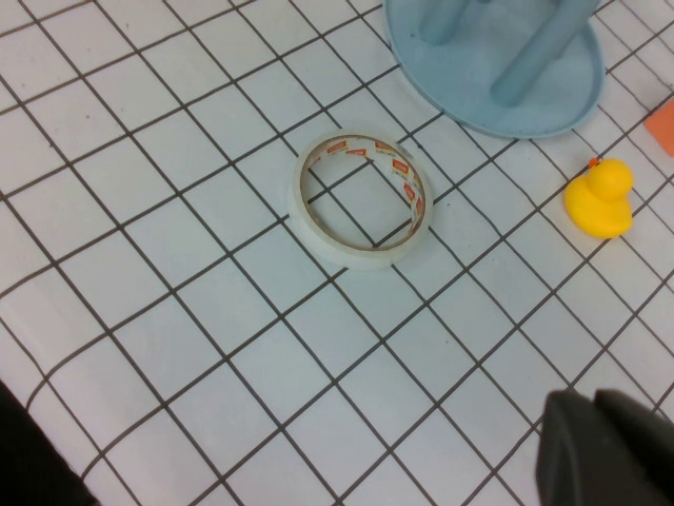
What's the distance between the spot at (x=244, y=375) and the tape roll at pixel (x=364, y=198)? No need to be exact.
Roughly 142 millimeters

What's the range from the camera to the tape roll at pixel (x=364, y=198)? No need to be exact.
Roughly 417 millimeters

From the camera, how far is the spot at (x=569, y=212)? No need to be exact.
Roughly 455 millimeters

